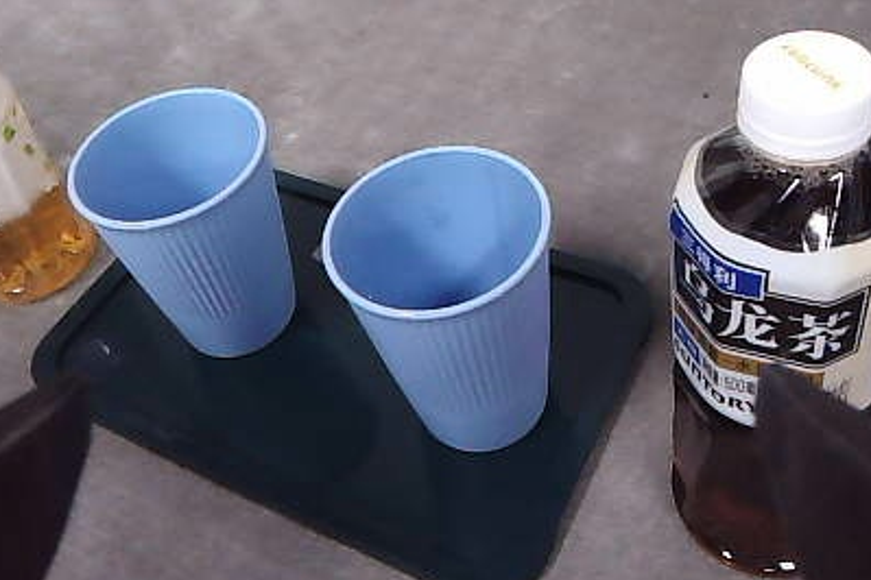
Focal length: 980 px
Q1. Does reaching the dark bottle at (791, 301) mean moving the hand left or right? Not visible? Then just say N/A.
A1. right

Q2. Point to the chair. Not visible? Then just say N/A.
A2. N/A

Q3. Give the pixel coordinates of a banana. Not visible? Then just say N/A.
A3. N/A

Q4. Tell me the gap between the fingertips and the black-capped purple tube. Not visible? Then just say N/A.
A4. N/A

